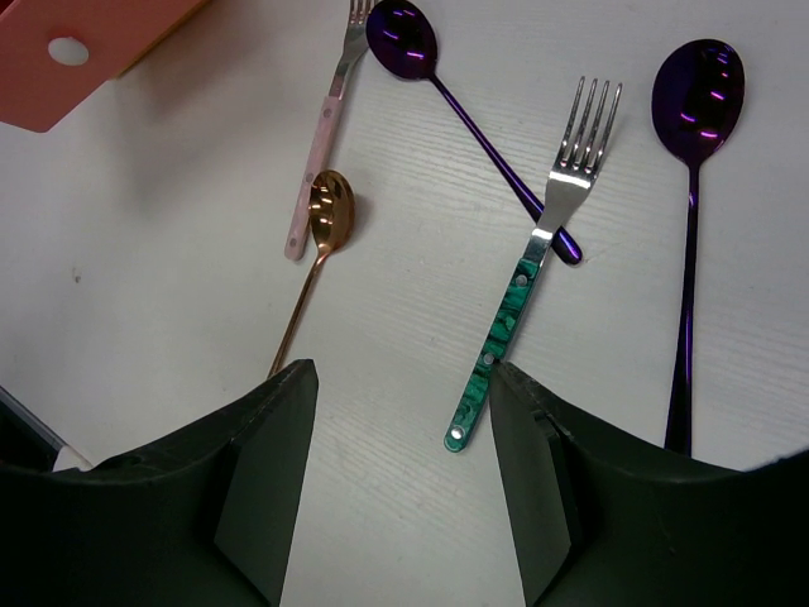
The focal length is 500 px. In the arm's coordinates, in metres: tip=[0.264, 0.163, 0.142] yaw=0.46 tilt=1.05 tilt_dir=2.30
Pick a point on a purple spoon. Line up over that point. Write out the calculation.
Purple spoon: at (402, 43)
Where the gripper would land: (513, 370)
Error right in the picture ≈ -0.056 m
Error up in the picture ≈ 0.202 m
Picture right, in the arm's axes = (cos(yaw), sin(yaw)) = (cos(0.46), sin(0.46)) = (0.896, 0.444)
Picture up, in the arm's axes = (-sin(yaw), cos(yaw)) = (-0.444, 0.896)
Move = error right * picture right + error up * picture up = -0.056 * (0.896, 0.444) + 0.202 * (-0.444, 0.896) = (-0.140, 0.156) m
New position = tip + move = (0.264, 0.163) + (-0.140, 0.156) = (0.124, 0.319) m
Distance to move = sqrt((-0.140)^2 + 0.156^2) = 0.210 m
Already lined up (within 0.02 m)? 0.210 >= 0.02, so no
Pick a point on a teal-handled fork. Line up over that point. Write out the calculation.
Teal-handled fork: at (574, 173)
Where the gripper would land: (513, 370)
Error right in the picture ≈ 0.039 m
Error up in the picture ≈ 0.105 m
Picture right, in the arm's axes = (cos(yaw), sin(yaw)) = (cos(0.46), sin(0.46)) = (0.896, 0.444)
Picture up, in the arm's axes = (-sin(yaw), cos(yaw)) = (-0.444, 0.896)
Move = error right * picture right + error up * picture up = 0.039 * (0.896, 0.444) + 0.105 * (-0.444, 0.896) = (-0.012, 0.111) m
New position = tip + move = (0.264, 0.163) + (-0.012, 0.111) = (0.252, 0.274) m
Distance to move = sqrt((-0.012)^2 + 0.111^2) = 0.112 m
Already lined up (within 0.02 m)? 0.112 >= 0.02, so no
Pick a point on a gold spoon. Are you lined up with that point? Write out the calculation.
Gold spoon: at (330, 195)
Where the gripper would land: (513, 370)
Error right in the picture ≈ -0.104 m
Error up in the picture ≈ 0.108 m
Picture right, in the arm's axes = (cos(yaw), sin(yaw)) = (cos(0.46), sin(0.46)) = (0.896, 0.444)
Picture up, in the arm's axes = (-sin(yaw), cos(yaw)) = (-0.444, 0.896)
Move = error right * picture right + error up * picture up = -0.104 * (0.896, 0.444) + 0.108 * (-0.444, 0.896) = (-0.141, 0.051) m
New position = tip + move = (0.264, 0.163) + (-0.141, 0.051) = (0.123, 0.214) m
Distance to move = sqrt((-0.141)^2 + 0.051^2) = 0.150 m
Lined up (within 0.02 m)? 0.150 >= 0.02, so no
